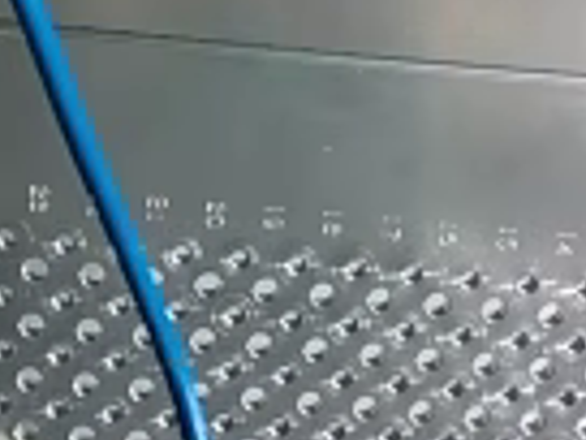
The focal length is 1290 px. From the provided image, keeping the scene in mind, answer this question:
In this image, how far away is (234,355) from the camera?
17.77 inches

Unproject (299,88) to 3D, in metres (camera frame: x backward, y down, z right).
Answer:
(-0.433, -0.043, 0.002)

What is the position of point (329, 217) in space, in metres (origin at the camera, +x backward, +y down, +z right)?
(-0.444, -0.001, 0.012)

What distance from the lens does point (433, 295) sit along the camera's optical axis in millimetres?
455

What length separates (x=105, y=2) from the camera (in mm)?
424

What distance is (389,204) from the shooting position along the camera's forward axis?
1.456 feet

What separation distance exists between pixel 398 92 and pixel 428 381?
102mm

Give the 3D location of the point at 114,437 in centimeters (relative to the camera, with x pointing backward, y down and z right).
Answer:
(-45.5, 7.7, -6.4)

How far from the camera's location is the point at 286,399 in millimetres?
455

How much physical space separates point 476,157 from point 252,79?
0.260 ft

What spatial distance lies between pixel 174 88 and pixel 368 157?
6.8cm

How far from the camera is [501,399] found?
1.513ft

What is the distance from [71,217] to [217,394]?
0.08 meters

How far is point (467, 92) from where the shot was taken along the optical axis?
0.44 m

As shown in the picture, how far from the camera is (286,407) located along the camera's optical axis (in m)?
0.46

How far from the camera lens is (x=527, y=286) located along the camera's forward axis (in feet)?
1.50

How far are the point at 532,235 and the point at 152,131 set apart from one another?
13.3 centimetres

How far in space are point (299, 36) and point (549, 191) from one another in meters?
0.10
